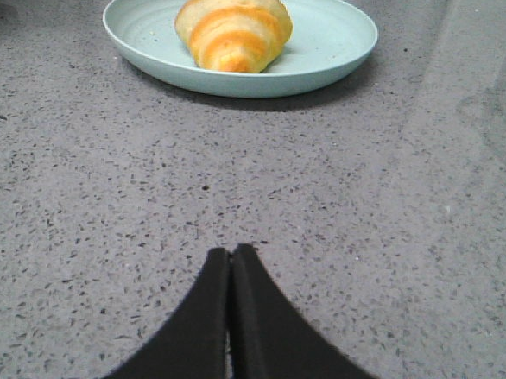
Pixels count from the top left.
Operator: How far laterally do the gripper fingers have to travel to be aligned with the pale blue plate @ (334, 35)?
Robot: 8.6 centimeters right or so.
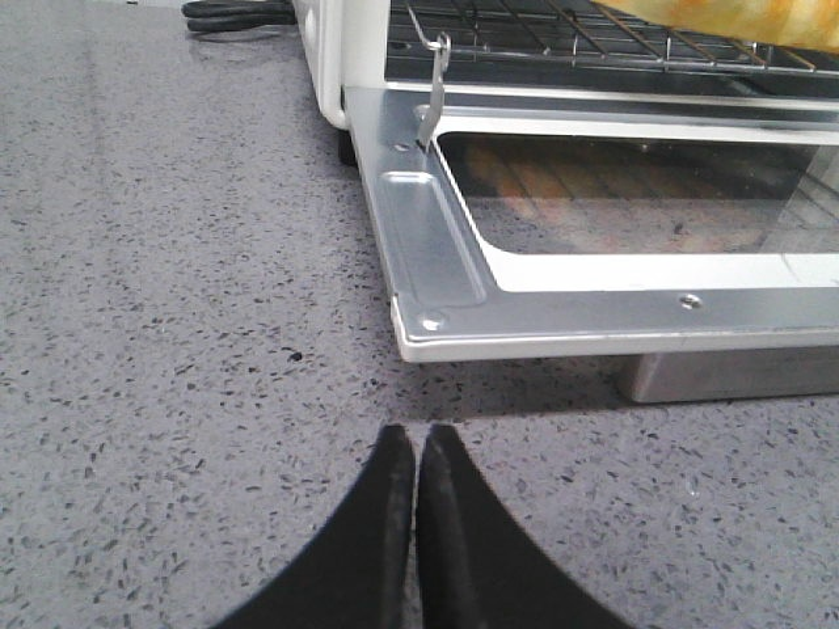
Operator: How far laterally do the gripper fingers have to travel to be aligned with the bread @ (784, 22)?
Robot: 15.5 centimeters right or so.
